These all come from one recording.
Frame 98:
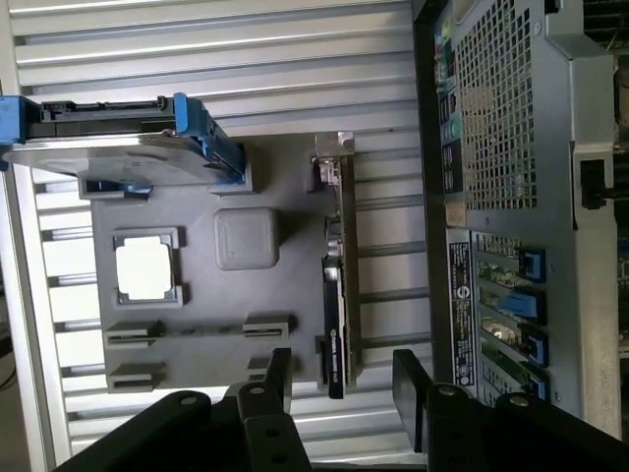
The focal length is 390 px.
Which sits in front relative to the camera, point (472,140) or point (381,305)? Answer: point (472,140)
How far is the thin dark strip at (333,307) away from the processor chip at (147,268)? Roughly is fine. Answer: 6 inches
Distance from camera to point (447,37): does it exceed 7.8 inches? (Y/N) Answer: Y
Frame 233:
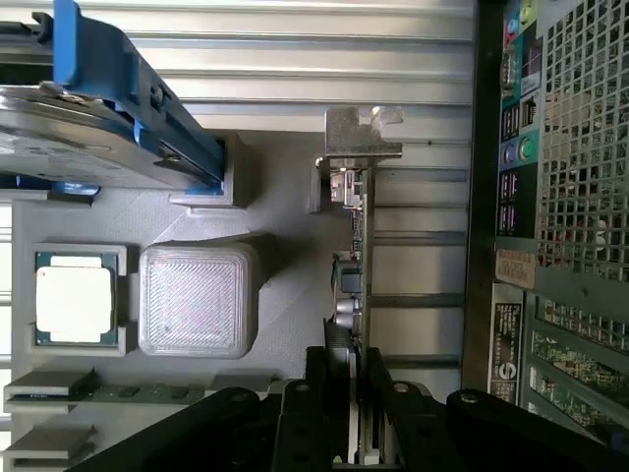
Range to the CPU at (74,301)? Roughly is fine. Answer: 9 inches
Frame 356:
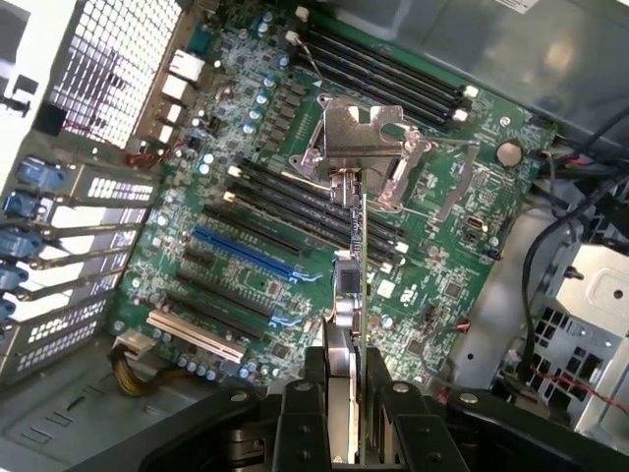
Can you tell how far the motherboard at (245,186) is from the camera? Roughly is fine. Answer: 12 inches
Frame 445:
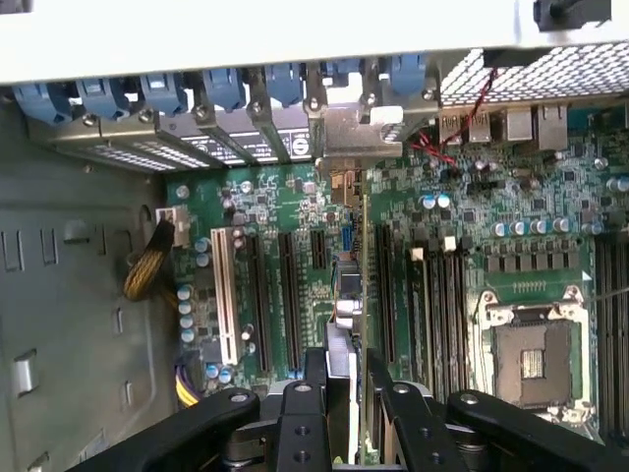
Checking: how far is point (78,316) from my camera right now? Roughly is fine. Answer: 6 inches
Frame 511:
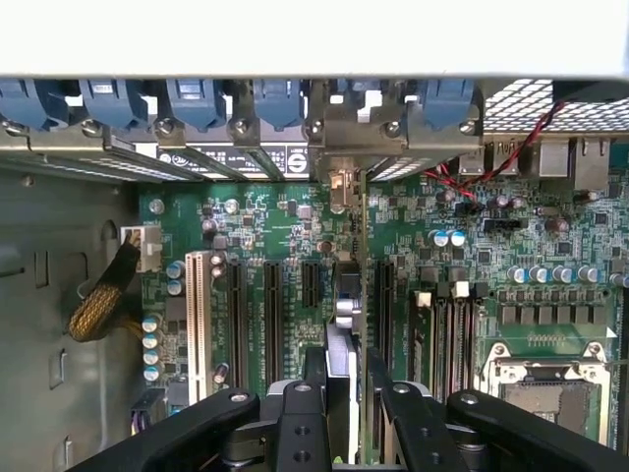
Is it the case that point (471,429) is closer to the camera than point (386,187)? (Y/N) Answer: Y
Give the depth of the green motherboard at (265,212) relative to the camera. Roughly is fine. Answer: 8 inches
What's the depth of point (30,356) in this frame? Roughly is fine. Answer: 6 inches
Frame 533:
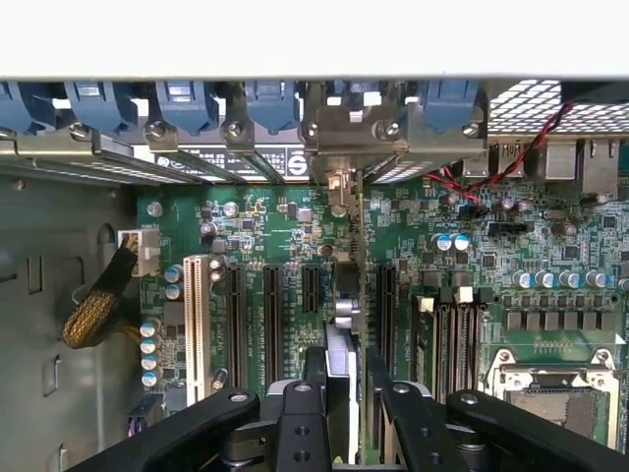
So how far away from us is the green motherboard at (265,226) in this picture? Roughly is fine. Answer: 8 inches
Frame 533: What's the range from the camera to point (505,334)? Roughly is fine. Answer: 8 inches
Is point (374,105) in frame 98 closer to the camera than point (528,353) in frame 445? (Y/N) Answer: N
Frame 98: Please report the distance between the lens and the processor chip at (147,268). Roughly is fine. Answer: 12 inches
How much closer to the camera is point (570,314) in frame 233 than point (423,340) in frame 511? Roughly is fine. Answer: 1 inch
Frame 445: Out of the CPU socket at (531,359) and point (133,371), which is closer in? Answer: point (133,371)
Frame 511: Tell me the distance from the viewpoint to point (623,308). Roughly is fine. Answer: 9 inches
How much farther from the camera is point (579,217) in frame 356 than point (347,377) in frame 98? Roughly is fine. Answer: 3 inches
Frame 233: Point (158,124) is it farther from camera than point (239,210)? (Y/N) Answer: N
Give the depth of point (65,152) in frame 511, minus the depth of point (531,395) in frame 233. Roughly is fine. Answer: -5 inches
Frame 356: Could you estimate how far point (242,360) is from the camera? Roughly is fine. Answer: 13 inches
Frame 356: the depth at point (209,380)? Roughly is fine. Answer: 13 inches
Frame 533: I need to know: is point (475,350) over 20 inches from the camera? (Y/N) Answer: N
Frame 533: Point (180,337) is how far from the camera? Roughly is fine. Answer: 8 inches
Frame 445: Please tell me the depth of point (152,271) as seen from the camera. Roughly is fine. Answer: 7 inches
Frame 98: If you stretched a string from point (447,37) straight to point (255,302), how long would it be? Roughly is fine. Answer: 10 inches
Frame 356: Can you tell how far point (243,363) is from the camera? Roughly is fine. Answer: 13 inches
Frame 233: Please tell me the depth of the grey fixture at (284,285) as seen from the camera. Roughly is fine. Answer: 9 inches
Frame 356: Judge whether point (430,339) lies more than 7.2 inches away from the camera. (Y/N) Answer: Y
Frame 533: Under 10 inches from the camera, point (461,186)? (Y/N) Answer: Y
